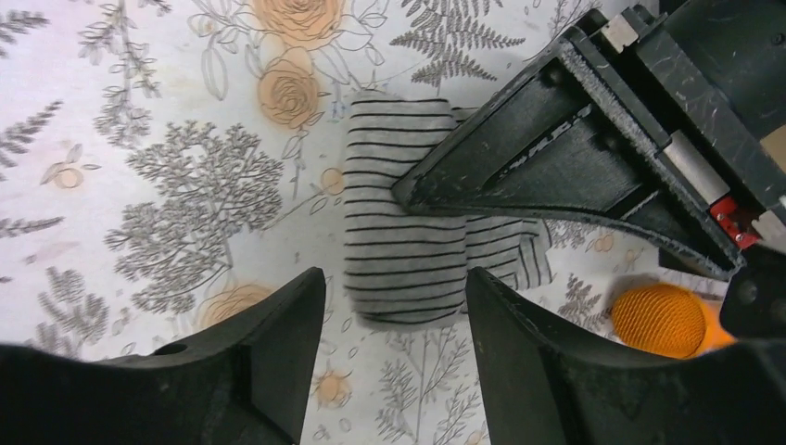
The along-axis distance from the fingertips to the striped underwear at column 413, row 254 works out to 2.7 centimetres.
